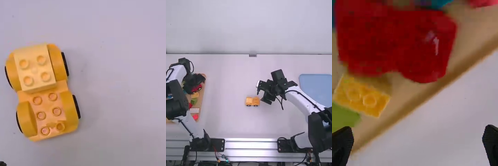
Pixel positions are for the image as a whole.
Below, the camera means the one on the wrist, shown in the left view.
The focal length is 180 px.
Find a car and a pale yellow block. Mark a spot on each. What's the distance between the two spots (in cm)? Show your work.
Car: at (42, 91), depth ≈ 18.2 cm
Pale yellow block: at (35, 68), depth ≈ 16.5 cm
Gap in the image plane ≈ 2.0 cm
Depth gap = 18.2 - 16.5 = 1.7 cm
Total distance = sqrt(gap in the image plane^2 + depth gap^2) = sqrt(2.0^2 + 1.7^2) = 2.6 cm
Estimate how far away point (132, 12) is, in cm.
22.5
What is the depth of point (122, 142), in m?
0.208
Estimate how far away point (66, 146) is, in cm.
20.1
